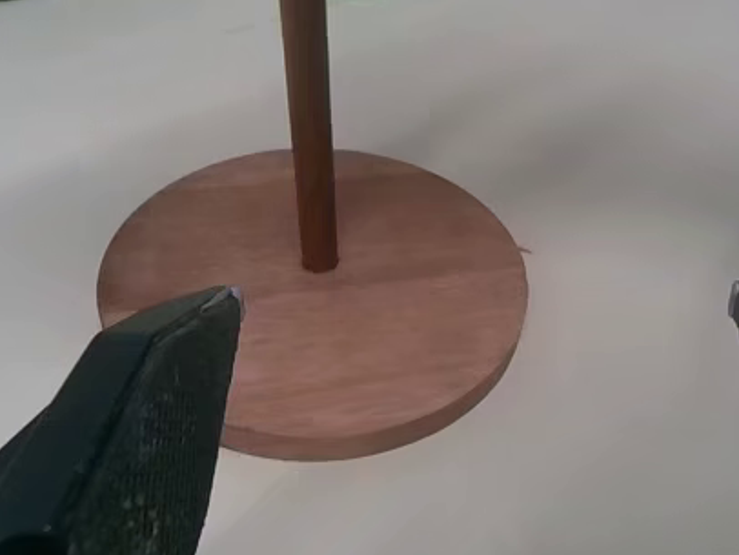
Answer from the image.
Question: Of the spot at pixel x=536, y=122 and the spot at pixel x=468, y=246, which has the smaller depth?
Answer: the spot at pixel x=468, y=246

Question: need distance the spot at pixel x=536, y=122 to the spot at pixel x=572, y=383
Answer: ~0.163 metres

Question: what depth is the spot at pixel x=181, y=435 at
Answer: ~0.080 metres

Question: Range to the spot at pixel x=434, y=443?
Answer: ~0.199 metres

